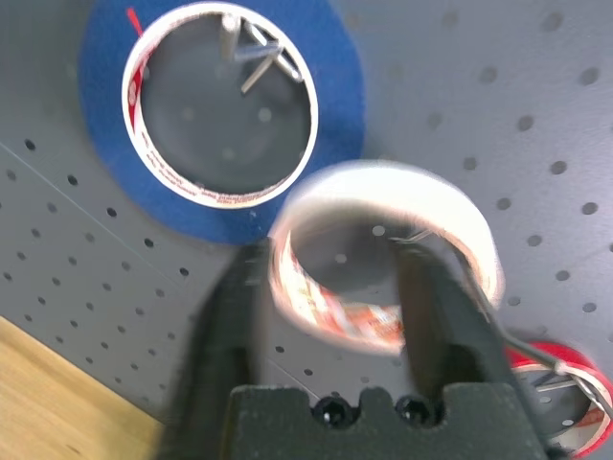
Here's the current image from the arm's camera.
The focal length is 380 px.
Find the real distance, not the image one, between the point at (234, 38) and the point at (442, 430). Answer in millimetres.
142

Find which of the point at (234, 38) and the point at (168, 226) lies farther from the camera.
point at (168, 226)

Where along the depth axis is the point at (77, 89), counting from the camera, in millimetres?
165

the point at (442, 430) further than 80mm from cam
Reply YES or NO.
NO

i need the depth for the point at (517, 249)
Answer in millimetres.
168

